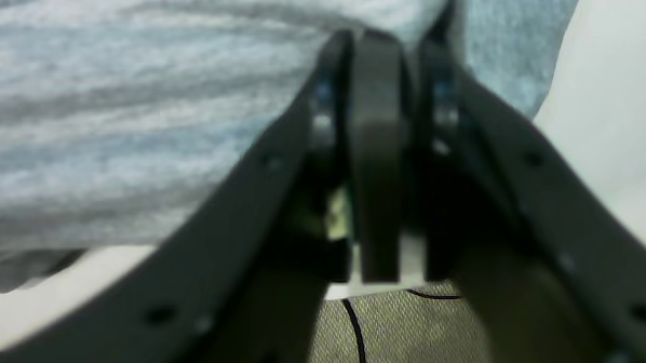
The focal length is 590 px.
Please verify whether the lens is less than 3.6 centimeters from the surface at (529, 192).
nope
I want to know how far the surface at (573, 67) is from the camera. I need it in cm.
18.1 centimeters
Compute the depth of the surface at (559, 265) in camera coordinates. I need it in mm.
63 millimeters
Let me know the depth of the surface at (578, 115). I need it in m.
0.186 meters
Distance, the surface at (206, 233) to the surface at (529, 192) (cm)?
4.0 centimeters
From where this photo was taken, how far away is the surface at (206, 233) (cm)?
7.6 centimeters
